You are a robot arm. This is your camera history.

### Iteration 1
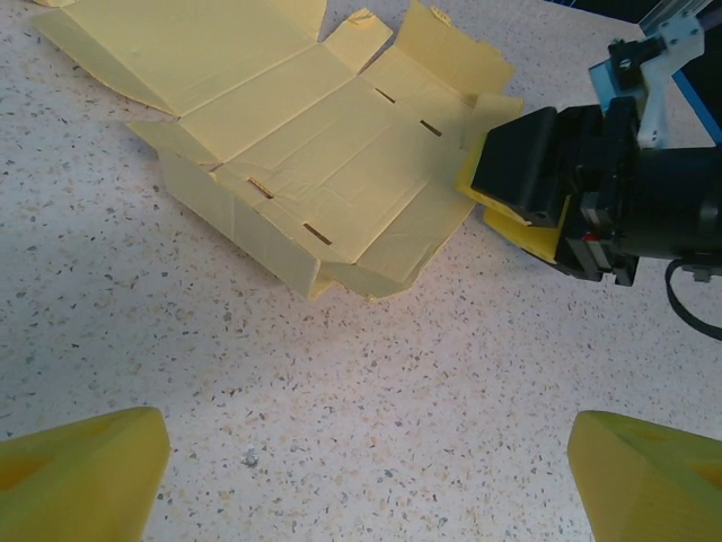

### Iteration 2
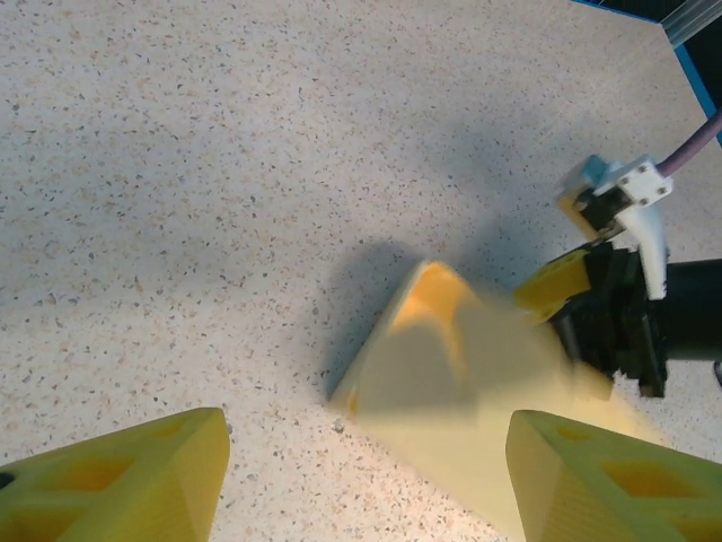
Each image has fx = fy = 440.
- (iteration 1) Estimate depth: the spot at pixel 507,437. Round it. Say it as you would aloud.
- Eleven inches
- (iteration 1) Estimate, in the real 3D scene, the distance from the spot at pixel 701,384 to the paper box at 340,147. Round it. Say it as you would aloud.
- Fourteen inches
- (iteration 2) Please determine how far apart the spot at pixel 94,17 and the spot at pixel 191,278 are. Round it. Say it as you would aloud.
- Seven inches
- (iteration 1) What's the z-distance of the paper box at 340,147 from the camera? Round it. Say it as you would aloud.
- Twelve inches
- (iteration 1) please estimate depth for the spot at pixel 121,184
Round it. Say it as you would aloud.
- Nine inches
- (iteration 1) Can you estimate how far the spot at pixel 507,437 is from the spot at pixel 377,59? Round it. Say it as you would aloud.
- Twelve inches
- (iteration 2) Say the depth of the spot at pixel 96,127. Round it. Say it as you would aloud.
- Ten inches
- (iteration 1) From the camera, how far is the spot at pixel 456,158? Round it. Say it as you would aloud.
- Thirteen inches
